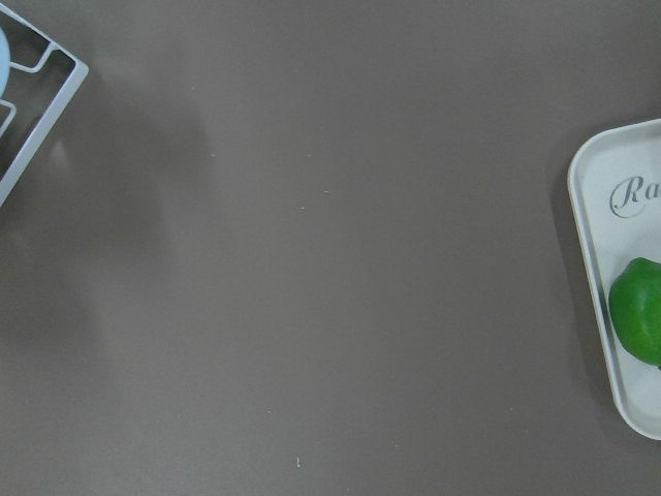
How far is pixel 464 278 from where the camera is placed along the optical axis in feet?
1.150

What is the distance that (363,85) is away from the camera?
35.0cm

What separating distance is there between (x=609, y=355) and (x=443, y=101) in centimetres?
21.5

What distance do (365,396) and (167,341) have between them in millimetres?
155

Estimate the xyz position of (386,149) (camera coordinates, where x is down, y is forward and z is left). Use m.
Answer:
(-0.074, 0.351, -0.041)

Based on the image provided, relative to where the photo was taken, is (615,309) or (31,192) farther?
(31,192)

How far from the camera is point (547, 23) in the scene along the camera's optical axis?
0.341 metres

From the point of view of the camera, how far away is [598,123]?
1.119 feet

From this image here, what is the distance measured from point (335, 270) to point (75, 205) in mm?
205

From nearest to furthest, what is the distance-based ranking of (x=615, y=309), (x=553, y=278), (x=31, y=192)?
(x=615, y=309), (x=553, y=278), (x=31, y=192)

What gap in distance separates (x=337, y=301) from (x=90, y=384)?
0.203 m

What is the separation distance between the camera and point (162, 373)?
368mm

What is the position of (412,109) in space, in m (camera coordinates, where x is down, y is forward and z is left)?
(-0.103, 0.348, -0.059)

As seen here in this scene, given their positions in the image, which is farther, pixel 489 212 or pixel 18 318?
pixel 18 318

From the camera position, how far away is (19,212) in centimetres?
37.1

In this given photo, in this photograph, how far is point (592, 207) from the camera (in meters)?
0.342

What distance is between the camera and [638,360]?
34.2cm

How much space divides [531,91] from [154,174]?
11.13 inches

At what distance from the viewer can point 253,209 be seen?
359 millimetres

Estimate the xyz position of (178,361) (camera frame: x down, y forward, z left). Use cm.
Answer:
(8.4, 36.7, 11.7)

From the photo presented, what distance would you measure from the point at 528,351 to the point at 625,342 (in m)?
0.062

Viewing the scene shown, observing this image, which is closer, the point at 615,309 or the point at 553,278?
the point at 615,309

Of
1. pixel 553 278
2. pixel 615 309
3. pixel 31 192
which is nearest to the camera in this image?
pixel 615 309
